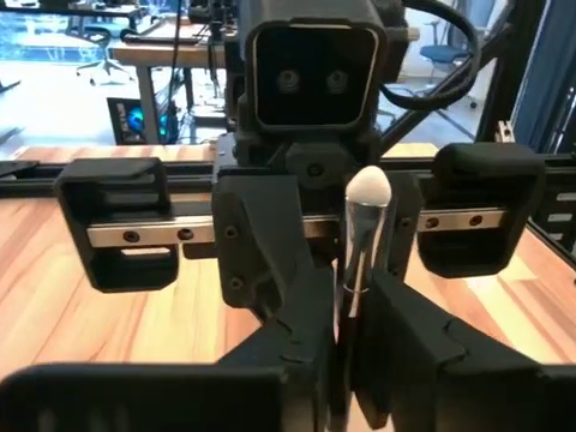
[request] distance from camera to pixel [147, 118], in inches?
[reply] about 70.6 inches
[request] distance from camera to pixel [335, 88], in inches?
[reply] about 6.1 inches
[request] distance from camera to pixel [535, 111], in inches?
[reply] about 97.5 inches
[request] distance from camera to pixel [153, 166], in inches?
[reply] about 6.3 inches
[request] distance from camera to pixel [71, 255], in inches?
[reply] about 17.6 inches
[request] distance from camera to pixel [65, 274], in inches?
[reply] about 16.5 inches
